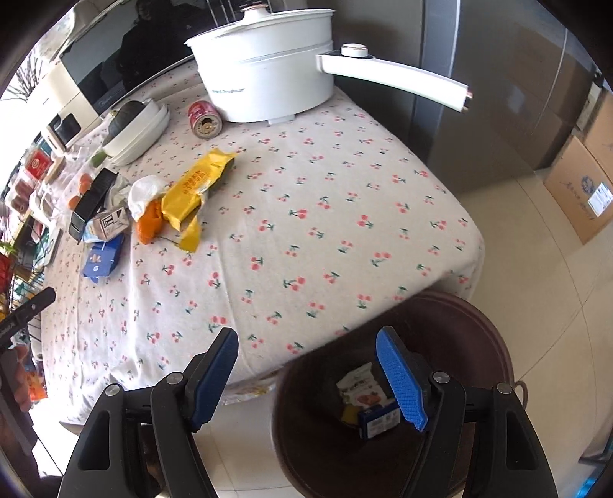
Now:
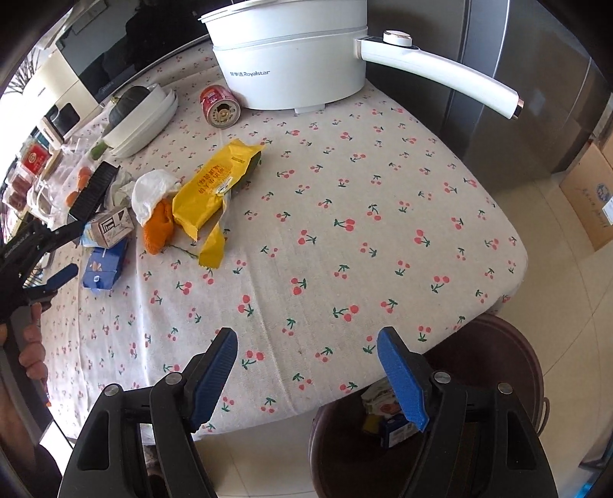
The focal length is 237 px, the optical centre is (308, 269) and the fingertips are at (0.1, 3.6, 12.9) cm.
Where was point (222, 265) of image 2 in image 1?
[198, 250]
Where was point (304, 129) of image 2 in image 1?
[274, 137]
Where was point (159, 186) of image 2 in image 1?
[151, 189]
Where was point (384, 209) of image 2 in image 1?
[333, 200]
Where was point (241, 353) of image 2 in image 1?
[208, 318]
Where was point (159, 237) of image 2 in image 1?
[149, 229]
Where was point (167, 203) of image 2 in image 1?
[157, 203]
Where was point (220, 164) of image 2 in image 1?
[202, 169]
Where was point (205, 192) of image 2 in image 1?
[188, 192]
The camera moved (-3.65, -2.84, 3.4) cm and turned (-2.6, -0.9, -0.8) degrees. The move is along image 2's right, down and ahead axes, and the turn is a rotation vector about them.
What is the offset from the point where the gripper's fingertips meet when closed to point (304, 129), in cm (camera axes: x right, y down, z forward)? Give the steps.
Match in image 1: (274, 137)
Lens distortion: too large to triangulate
Depth by eye ≈ 25.5 cm
Right of the camera ≈ -0.5 cm
Down from the camera ≈ -17.3 cm
Offset = (right, down, depth) - fingertips = (-0.5, -17.3, 25.5) - (0.1, 3.6, 12.9) = (-0.6, -20.9, 12.6) cm
Would closing now pinch that exact spot? no
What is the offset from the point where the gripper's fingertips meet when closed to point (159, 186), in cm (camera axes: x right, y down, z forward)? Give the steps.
Match in image 1: (151, 189)
Lens distortion: too large to triangulate
Depth by eye ≈ 21.5 cm
Right of the camera ≈ -16.6 cm
Down from the camera ≈ -9.3 cm
Offset = (right, down, depth) - fingertips = (-16.6, -9.3, 21.5) - (0.1, 3.6, 12.9) = (-16.7, -12.9, 8.6) cm
Would closing now pinch that exact spot? no
